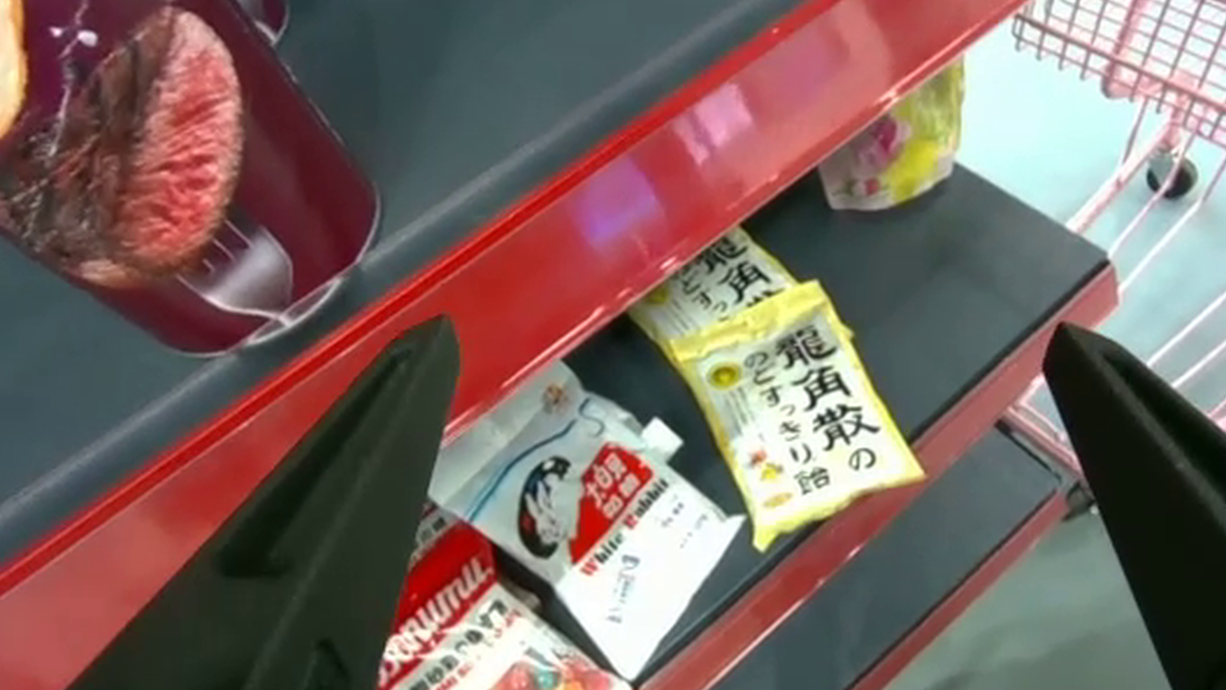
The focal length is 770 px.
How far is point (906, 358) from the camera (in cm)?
61.6
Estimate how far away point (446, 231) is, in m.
0.187
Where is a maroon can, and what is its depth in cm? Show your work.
Position in the image: (172, 184)
Opposite edges: (75, 282), (248, 13)
Apparent span = sqrt((248 - 75)^2 + (282 - 13)^2) = 320 px
True span ≈ 6.5 cm
Distance from the camera = focal length * true span / apparent span = 770 * 6.5 / 320 = 15.6 cm
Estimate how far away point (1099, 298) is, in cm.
63.7
